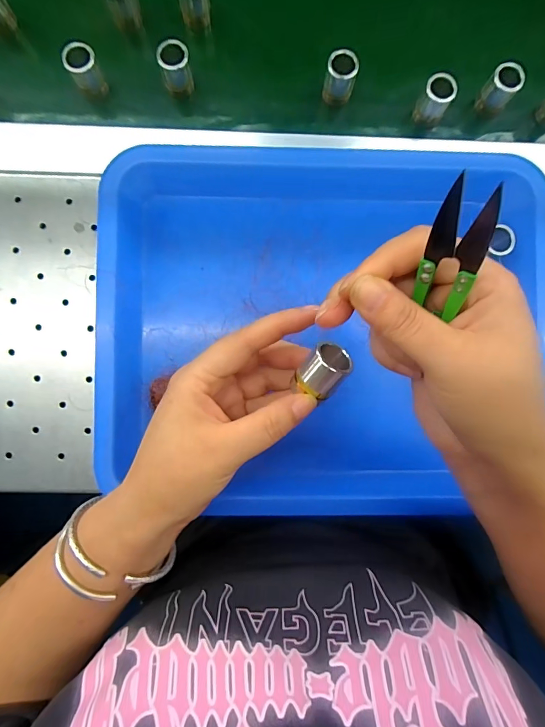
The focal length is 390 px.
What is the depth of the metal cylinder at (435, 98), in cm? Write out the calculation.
Edge pixels: (449, 73), (423, 124)
Real size: about 4.5 cm
Size in the image = sqrt((449 - 423)^2 + (124 - 73)^2) = 57 px
Depth = focal length * real size / size in the image = 390 * 4.5 / 57 = 30.8 cm
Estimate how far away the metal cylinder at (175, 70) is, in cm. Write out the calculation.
Edge pixels: (169, 38), (179, 95)
Real size: about 4.5 cm
Size in the image = sqrt((179 - 169)^2 + (95 - 38)^2) = 58 px
Depth = focal length * real size / size in the image = 390 * 4.5 / 58 = 30.3 cm
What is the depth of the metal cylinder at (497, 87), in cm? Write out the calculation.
Edge pixels: (518, 63), (484, 113)
Real size: about 4.8 cm
Size in the image = sqrt((518 - 484)^2 + (113 - 63)^2) = 60 px
Depth = focal length * real size / size in the image = 390 * 4.8 / 60 = 31.2 cm
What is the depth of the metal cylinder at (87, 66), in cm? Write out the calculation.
Edge pixels: (72, 41), (95, 97)
Real size: about 4.6 cm
Size in the image = sqrt((95 - 72)^2 + (97 - 41)^2) = 61 px
Depth = focal length * real size / size in the image = 390 * 4.6 / 61 = 29.4 cm
